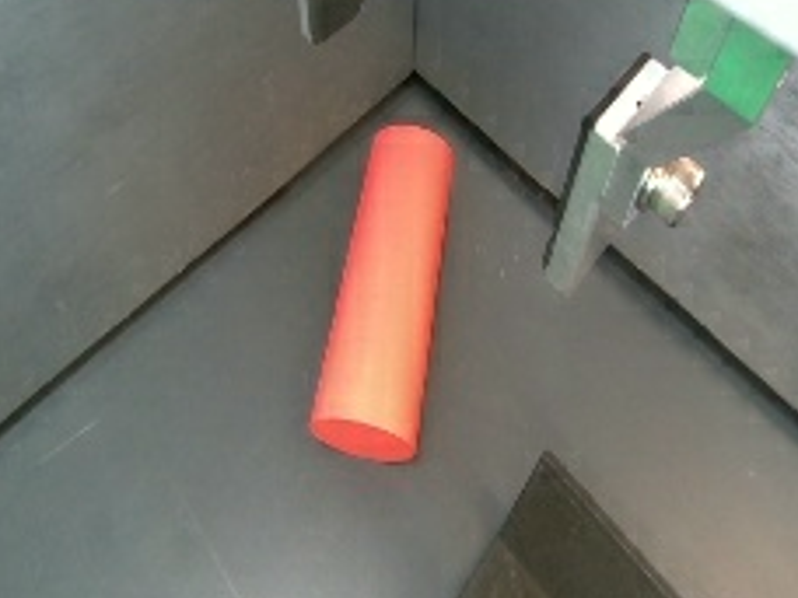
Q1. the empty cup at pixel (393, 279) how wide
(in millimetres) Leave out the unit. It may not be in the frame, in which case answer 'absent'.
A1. absent

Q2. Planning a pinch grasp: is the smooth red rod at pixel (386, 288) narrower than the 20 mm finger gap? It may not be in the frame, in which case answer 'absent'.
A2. No.

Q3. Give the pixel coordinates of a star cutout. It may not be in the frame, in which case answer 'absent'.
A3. absent

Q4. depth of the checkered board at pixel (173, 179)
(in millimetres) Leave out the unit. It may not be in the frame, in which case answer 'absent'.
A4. absent

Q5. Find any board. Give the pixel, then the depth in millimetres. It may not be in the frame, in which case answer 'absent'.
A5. (726, 61), 90 mm

